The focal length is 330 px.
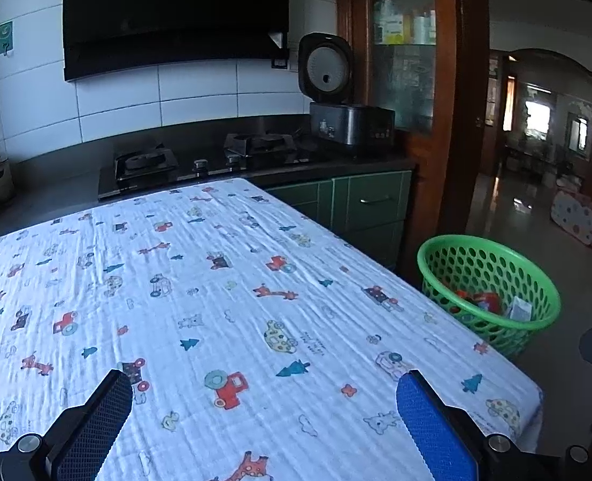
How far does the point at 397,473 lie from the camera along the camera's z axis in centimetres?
18.5

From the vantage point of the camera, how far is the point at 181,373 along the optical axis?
10.43 inches

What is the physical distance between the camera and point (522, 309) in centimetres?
47.3

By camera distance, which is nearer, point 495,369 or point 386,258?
point 495,369

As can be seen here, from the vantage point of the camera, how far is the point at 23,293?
0.357 metres

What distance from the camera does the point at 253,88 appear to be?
4.346ft

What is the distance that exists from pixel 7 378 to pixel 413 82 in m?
1.508

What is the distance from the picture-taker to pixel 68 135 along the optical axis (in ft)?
3.281

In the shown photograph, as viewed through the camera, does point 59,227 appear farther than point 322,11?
No

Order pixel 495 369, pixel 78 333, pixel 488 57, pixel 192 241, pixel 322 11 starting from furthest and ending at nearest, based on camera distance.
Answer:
pixel 322 11
pixel 488 57
pixel 192 241
pixel 78 333
pixel 495 369

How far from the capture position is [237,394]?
250mm

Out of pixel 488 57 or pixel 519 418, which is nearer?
pixel 519 418

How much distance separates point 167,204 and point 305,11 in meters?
1.213

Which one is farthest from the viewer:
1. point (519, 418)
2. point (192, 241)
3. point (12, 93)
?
point (12, 93)

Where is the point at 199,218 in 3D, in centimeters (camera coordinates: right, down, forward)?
(-17.4, -4.2, 58.2)

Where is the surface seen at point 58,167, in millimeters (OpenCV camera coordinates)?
(-892, -312, 1002)

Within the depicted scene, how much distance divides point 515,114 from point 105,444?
6.308 metres

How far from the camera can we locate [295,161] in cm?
108.8

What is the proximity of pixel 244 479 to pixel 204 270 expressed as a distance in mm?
289

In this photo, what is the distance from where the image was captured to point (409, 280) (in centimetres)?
142.8

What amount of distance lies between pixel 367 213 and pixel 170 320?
0.968 meters

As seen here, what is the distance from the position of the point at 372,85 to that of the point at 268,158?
690 millimetres

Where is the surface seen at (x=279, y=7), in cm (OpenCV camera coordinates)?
(-4.1, -98.4, 112.9)
